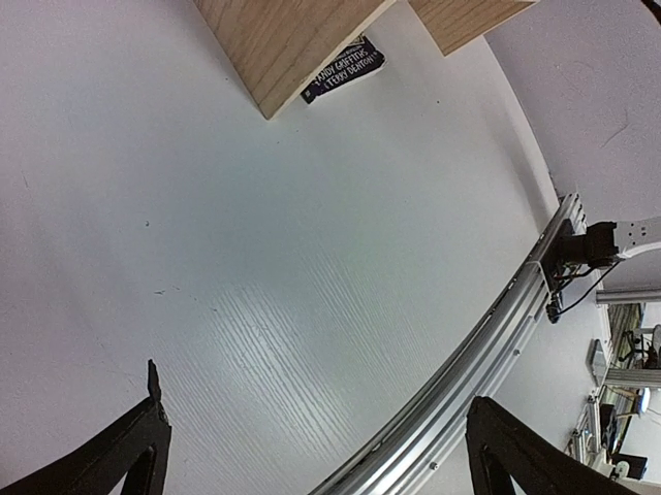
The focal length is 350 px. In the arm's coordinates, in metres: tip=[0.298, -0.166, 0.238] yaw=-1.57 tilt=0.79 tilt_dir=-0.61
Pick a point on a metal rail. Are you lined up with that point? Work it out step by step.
Metal rail: at (394, 464)
Going straight down, the gripper lands at: (191, 339)
Gap right in the picture ~ 0.232 m
Gap up in the picture ~ -0.171 m
Picture right, in the arm's axes = (cos(yaw), sin(yaw)) = (cos(-1.57), sin(-1.57)) = (0.001, -1.000)
Picture up, in the arm's axes = (-sin(yaw), cos(yaw)) = (1.000, 0.001)
Move = gap right * picture right + gap up * picture up = 0.232 * (0.001, -1.000) + (-0.171) * (1.000, 0.001) = (-0.171, -0.232) m
New position = tip + move = (0.298, -0.166) + (-0.171, -0.232) = (0.127, -0.398) m
Distance to move = sqrt((-0.171)**2 + (-0.232)**2) = 0.288 m
Lined up (within 0.02 m)? 0.288 >= 0.02, so no
